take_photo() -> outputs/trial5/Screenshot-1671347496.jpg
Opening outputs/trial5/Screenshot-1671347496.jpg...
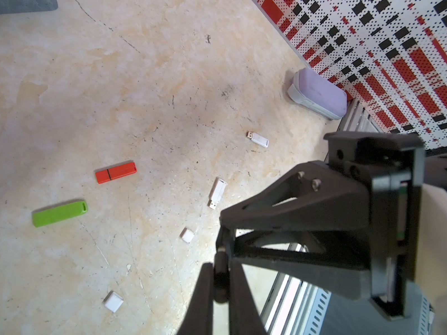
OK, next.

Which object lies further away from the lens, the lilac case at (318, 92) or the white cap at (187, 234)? the lilac case
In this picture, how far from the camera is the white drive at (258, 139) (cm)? 41.3 centimetres
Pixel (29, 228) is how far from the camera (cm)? 24.2 centimetres
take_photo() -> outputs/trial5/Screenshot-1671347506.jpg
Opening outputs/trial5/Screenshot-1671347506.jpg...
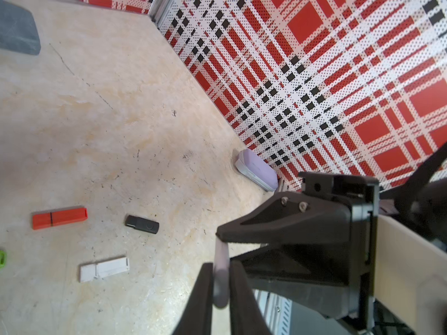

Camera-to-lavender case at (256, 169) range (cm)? 58.6 centimetres
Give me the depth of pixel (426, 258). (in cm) 9.6 centimetres
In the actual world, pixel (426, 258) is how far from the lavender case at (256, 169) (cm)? 49.2 centimetres
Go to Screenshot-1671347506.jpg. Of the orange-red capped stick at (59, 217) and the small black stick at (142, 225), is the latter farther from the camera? yes
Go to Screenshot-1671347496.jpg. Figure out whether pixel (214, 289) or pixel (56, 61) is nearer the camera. pixel (214, 289)
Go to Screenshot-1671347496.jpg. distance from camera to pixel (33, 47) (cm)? 27.7 centimetres
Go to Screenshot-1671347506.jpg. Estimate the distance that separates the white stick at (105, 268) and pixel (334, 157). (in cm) 71.2 centimetres
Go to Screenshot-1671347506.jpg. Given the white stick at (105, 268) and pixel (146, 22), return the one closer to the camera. the white stick at (105, 268)
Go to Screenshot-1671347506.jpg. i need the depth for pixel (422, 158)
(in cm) 58.0 centimetres
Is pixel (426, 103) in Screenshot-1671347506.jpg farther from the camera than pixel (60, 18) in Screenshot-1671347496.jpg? yes
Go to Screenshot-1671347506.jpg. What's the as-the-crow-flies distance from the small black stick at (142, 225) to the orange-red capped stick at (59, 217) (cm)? 10.9 centimetres
